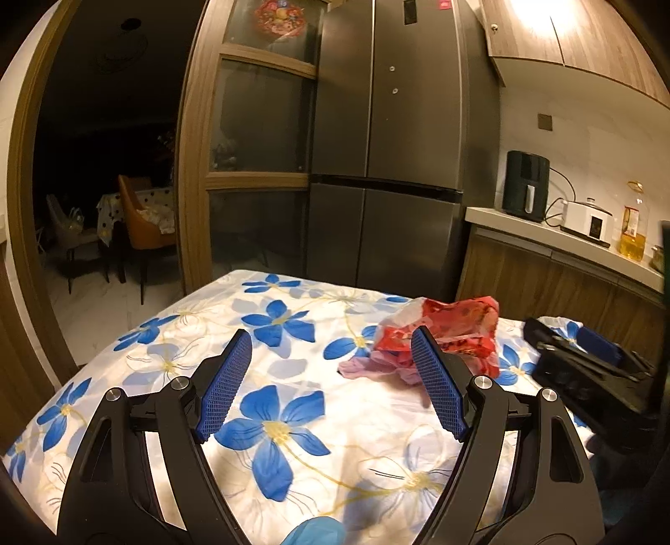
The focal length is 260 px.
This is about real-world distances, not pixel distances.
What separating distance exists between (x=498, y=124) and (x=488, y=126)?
0.901ft

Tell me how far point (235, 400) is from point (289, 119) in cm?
124.6

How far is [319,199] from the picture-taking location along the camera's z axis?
3.732 ft

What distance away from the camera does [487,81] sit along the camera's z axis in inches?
28.72

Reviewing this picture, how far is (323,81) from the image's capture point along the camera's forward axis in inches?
38.03

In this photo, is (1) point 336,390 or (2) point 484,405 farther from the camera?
(1) point 336,390

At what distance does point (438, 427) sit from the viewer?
180 mm

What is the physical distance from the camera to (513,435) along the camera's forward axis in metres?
0.152

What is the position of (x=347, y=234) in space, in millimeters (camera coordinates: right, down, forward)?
(65, -133, 1052)

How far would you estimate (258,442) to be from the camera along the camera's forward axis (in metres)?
0.152

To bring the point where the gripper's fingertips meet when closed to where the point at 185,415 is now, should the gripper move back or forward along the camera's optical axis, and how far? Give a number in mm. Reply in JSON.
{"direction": "back", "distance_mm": 73}

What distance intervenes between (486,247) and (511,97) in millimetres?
969

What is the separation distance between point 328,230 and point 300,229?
0.224m

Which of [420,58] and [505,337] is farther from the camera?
[420,58]

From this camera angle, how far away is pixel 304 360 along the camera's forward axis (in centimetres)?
25.9

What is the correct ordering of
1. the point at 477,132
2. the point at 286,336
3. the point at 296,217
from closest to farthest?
1. the point at 286,336
2. the point at 477,132
3. the point at 296,217

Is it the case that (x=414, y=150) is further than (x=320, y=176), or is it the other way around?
(x=320, y=176)

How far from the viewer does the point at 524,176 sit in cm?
81.9

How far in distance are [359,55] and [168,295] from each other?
1866 millimetres

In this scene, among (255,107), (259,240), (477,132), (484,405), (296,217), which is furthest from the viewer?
(296,217)

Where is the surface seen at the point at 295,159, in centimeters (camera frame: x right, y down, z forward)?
(-18.7, -54.4, 120.0)

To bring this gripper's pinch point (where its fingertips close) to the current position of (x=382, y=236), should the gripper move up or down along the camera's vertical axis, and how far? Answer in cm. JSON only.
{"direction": "up", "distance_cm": 14.7}

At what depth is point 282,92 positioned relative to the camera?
1000mm

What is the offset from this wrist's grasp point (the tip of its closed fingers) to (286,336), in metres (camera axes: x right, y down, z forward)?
(-0.054, 0.048, 0.162)

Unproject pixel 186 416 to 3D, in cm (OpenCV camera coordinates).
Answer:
(-4.5, 4.6, 6.0)

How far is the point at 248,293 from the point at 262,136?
921 mm

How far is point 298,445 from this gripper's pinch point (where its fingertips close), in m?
0.106
